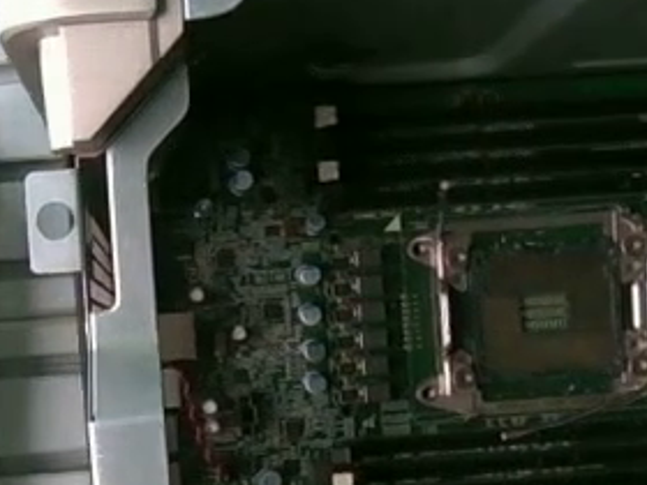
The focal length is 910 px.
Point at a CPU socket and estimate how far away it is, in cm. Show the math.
Location: (541, 294)
Edge pixels: (435, 319), (645, 307)
Size in pixels = √((645 - 435)² + (319 - 307)²) = 210 px
Real size ≈ 8.2 cm
Depth = focal length × real size / size in pixels = 910 × 8.2 / 210 = 35.5 cm
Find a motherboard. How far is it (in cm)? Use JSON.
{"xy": [530, 354], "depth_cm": 35.2}
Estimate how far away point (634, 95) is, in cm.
34.8
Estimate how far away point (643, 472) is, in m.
0.35
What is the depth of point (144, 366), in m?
0.21
